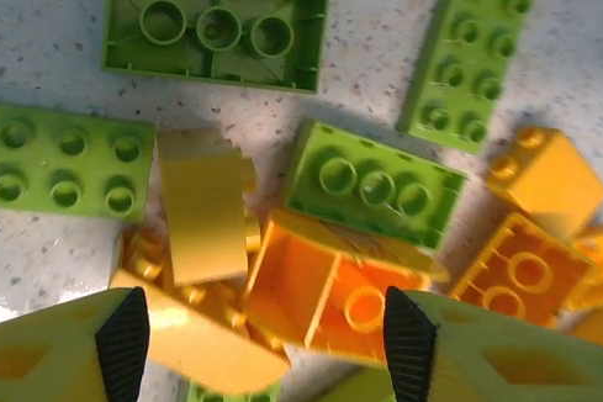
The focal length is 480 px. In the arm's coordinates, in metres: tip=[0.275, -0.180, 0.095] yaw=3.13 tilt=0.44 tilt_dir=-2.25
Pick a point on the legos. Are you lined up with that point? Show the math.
Legos: pixel (217, 26)
Spot straight below the gripper: (234, 257)
Gap right in the picture ≈ 0.001 m
Gap up in the picture ≈ 0.060 m
Picture right, in the arm's axes = (cos(yaw), sin(yaw)) = (cos(3.13), sin(3.13)) = (-1.000, 0.012)
Picture up, in the arm's axes = (-sin(yaw), cos(yaw)) = (-0.012, -1.000)
Move = gap right × picture right + gap up × picture up = 0.001 × (-1.000, 0.012) + 0.060 × (-0.012, -1.000) = (-0.002, -0.060) m
Target = tip + move = (0.275, -0.180) + (-0.002, -0.060) = (0.273, -0.240) m
Length of the move = √((-0.002)² + (-0.060)²) = 0.060 m
Lined up (within 0.02 m)? 0.060 ≥ 0.02, so no
